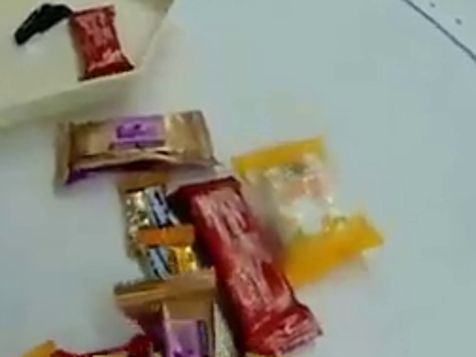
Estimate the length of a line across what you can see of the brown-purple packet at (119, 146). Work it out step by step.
Actual span ≈ 8.3 cm
Endpoints: (56, 155), (208, 134)
Apparent span = √((208 - 56)² + (155 - 134)²) = 153 px
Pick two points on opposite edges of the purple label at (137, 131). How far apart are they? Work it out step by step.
Actual span ≈ 2.6 cm
Endpoints: (113, 133), (164, 130)
Apparent span = √((164 - 113)² + (133 - 130)²) = 51 px
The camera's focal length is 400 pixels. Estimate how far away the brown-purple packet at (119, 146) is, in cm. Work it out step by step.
Depth = focal length · actual span / apparent span = 400 · 8.3 / 153 = 21.7 cm
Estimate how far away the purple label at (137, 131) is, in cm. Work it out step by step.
Depth = focal length · actual span / apparent span = 400 · 2.6 / 51 = 20.4 cm
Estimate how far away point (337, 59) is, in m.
0.28
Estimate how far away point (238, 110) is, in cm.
24.1
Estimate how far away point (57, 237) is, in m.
0.19
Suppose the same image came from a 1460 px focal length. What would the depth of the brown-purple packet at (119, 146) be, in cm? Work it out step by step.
Depth = focal length · actual span / apparent span = 1460 · 8.3 / 153 = 79.2 cm
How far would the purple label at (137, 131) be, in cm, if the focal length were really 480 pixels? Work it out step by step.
Depth = focal length · actual span / apparent span = 480 · 2.6 / 51 = 24.5 cm
